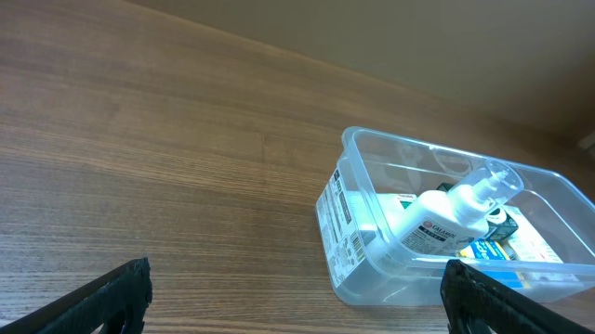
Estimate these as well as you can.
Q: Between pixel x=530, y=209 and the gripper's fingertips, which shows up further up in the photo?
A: pixel x=530, y=209
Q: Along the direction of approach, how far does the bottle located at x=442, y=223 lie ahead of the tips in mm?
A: 114 millimeters
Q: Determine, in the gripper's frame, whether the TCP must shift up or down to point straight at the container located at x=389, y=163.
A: down
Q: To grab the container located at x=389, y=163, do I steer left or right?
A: right
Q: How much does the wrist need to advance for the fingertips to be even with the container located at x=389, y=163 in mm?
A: 204 millimeters
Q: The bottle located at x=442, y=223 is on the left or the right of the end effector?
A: right
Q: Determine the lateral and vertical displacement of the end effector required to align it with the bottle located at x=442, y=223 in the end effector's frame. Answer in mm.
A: 108 millimeters right; 64 millimeters down
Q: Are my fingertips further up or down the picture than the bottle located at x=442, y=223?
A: down
